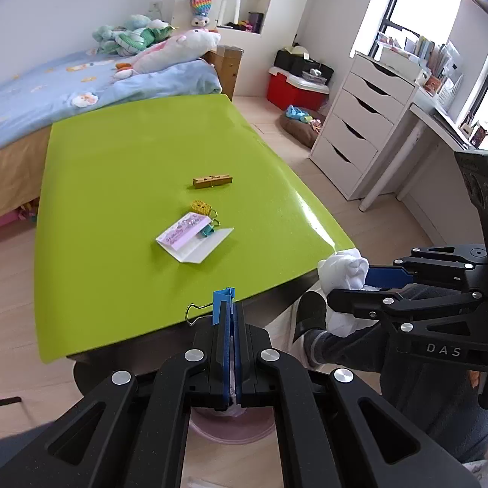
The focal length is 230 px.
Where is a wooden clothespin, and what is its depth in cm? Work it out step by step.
Position in the image: (209, 181)
Edges: (192, 184), (232, 177)
Size in pixels = sqrt((232 - 192)^2 + (184 - 177)^2) = 41 px
Actual size: about 6.3 cm
Distance = focal length * actual size / size in pixels = 230 * 6.3 / 41 = 35.3 cm
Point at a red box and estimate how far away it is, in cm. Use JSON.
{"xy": [286, 89], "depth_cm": 137.1}
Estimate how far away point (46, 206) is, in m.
0.278
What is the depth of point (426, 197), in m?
1.027
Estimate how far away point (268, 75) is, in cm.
145.6
